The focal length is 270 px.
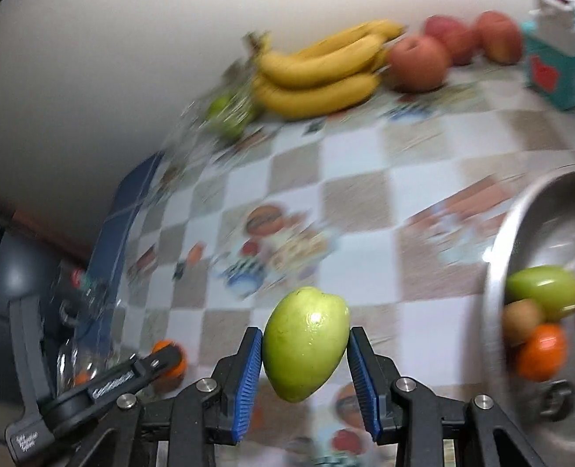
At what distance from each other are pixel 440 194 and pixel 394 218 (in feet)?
0.151

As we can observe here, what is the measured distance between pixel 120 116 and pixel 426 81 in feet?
2.019

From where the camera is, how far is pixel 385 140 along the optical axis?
0.251 meters

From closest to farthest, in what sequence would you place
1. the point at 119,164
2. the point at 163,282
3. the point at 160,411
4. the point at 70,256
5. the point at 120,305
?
the point at 160,411, the point at 163,282, the point at 120,305, the point at 119,164, the point at 70,256

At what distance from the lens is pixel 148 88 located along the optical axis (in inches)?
17.66

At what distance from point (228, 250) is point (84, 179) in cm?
76.8

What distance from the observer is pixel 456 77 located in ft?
0.802

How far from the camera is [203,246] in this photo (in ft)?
1.061

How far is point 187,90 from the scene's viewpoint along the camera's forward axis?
0.460m

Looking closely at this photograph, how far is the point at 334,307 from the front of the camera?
108 millimetres

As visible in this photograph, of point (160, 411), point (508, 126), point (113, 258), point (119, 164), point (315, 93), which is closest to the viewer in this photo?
point (160, 411)

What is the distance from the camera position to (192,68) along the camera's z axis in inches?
16.34

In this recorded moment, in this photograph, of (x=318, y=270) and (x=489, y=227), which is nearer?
(x=489, y=227)

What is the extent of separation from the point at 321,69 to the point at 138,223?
40.3 cm

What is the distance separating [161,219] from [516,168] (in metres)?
0.471

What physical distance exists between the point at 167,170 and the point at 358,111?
0.389 m

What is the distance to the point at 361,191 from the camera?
0.239 meters

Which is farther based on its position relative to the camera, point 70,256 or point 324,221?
point 70,256

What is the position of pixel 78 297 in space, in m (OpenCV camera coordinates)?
(-0.398, 0.106, 0.386)

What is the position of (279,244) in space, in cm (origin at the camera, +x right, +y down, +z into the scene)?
(-0.7, 1.1, 26.1)

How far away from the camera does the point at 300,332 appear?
10.0cm

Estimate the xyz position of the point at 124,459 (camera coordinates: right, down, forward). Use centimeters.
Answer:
(-4.0, 5.0, 3.7)

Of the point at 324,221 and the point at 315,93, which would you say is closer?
the point at 324,221
